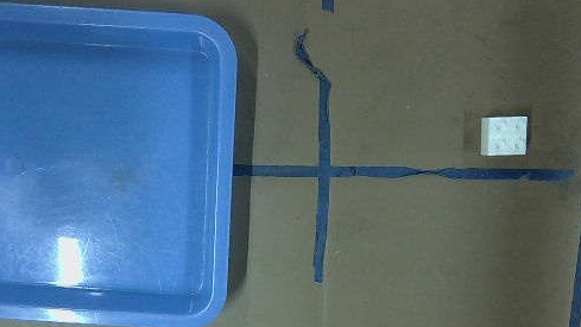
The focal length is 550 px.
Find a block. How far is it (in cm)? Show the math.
Pixel: (503, 133)
Opposite edges: (481, 136), (526, 136)
Apparent size = 526 - 481 = 45 px
Real size ≈ 3.6 cm
Depth = focal length × real size / apparent size = 550 × 3.6 / 45 = 44.0 cm
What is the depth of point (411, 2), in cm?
46.1
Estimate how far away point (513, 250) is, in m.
0.500
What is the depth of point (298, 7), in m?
0.463
